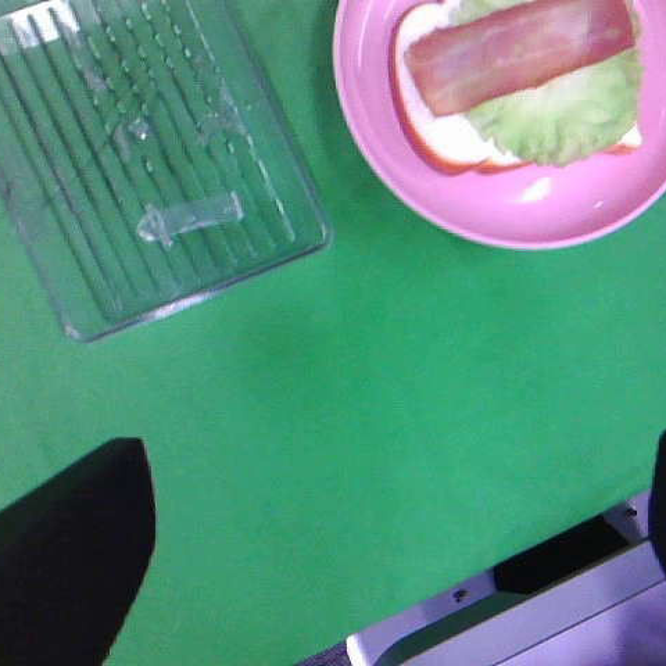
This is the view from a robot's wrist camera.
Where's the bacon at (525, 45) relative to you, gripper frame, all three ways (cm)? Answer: 7.2 centimetres right / 7.0 centimetres up / 29.8 centimetres forward.
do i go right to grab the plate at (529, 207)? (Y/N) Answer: Y.
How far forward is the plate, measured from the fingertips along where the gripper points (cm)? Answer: 28.8 centimetres.
